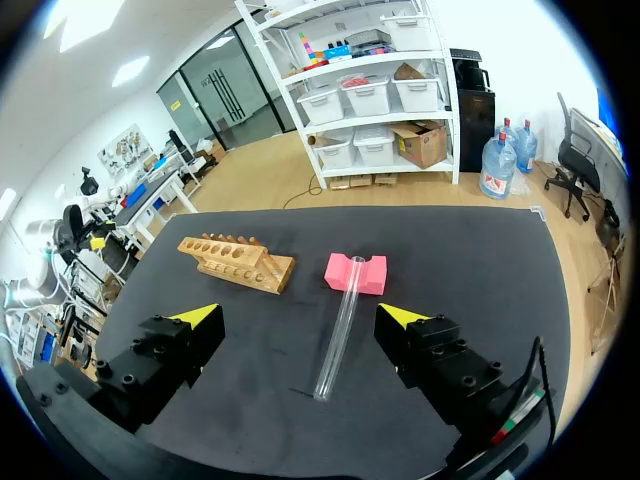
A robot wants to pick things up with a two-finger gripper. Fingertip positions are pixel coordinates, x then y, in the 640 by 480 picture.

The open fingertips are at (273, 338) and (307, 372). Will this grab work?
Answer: No

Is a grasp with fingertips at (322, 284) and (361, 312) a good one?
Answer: Yes

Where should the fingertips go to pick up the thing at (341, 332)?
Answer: [[325, 292], [386, 297]]

